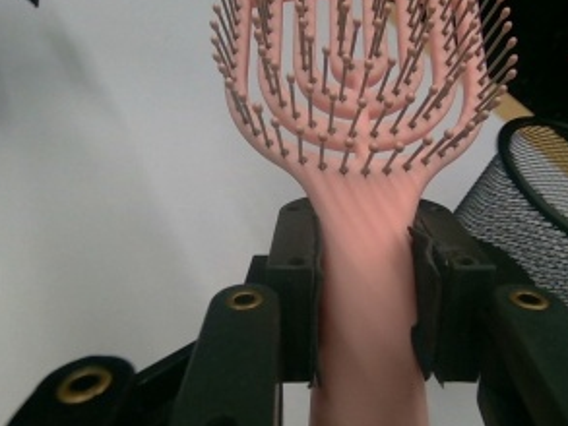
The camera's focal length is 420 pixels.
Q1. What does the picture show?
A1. A black robotic gripper holds a pink hairbrush by its handle above a pale surface, with a dark mesh container off to the right.

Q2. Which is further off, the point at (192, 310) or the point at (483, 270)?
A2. The point at (192, 310)

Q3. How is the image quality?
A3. Slightly soft and grainy, with dim lighting

